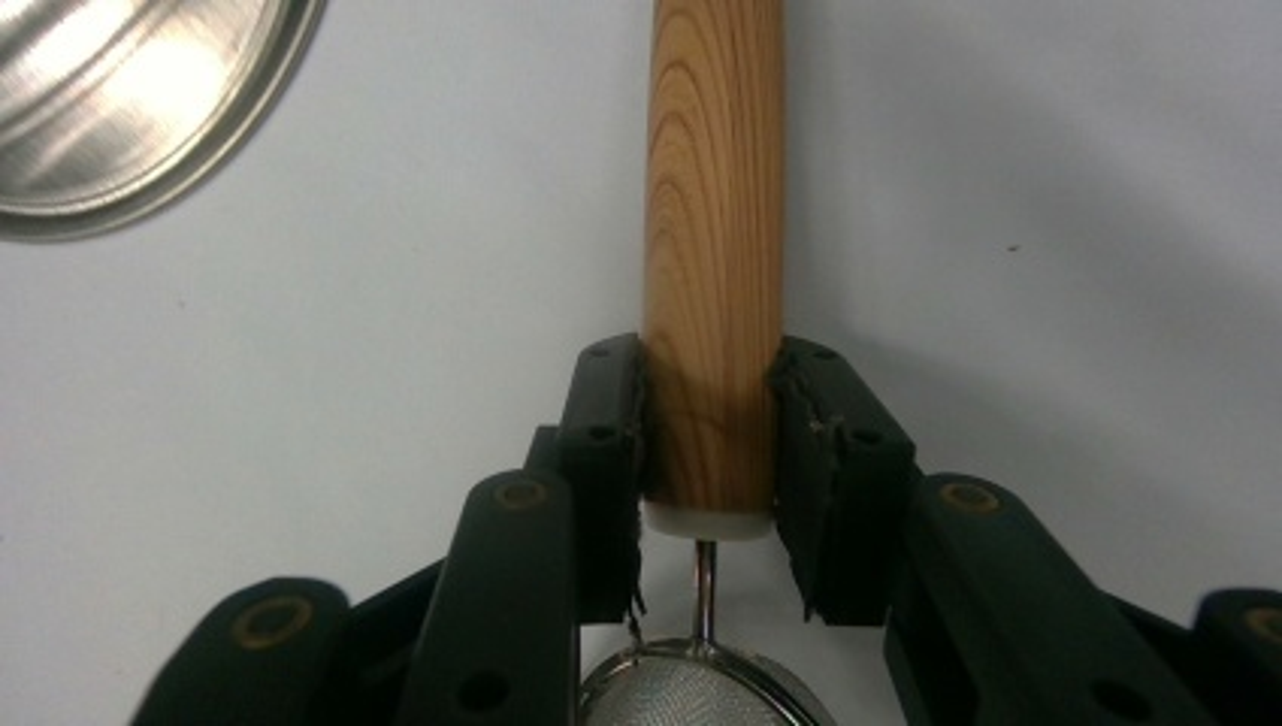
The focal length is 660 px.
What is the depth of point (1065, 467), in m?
0.109
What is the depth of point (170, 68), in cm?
13.1
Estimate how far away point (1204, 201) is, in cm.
10.3
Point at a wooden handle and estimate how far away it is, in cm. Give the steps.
Pixel: (715, 179)
Endpoints: (648, 269), (778, 269)
Apparent size = 778 − 648 = 130 px
Real size ≈ 1.8 cm
Distance from the camera = focal length × real size / apparent size = 660 × 1.8 / 130 = 9.1 cm
